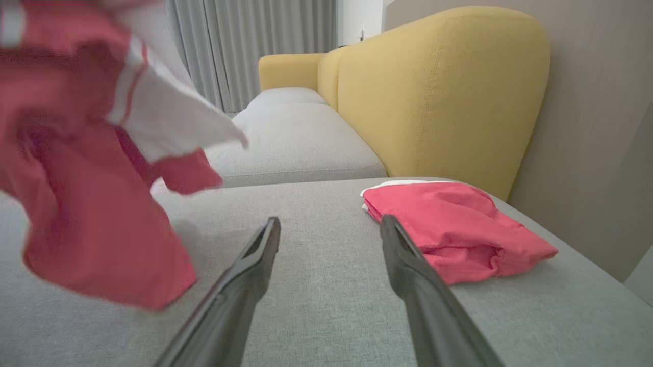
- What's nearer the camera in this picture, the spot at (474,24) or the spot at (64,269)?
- the spot at (64,269)
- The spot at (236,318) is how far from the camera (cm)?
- 7.6 centimeters
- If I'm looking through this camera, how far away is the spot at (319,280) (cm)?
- 24.7 centimeters
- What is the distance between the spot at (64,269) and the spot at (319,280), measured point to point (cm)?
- 18.8 centimeters
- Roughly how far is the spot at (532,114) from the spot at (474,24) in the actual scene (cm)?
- 24.6 centimeters
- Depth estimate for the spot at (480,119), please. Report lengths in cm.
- 55.4 centimeters
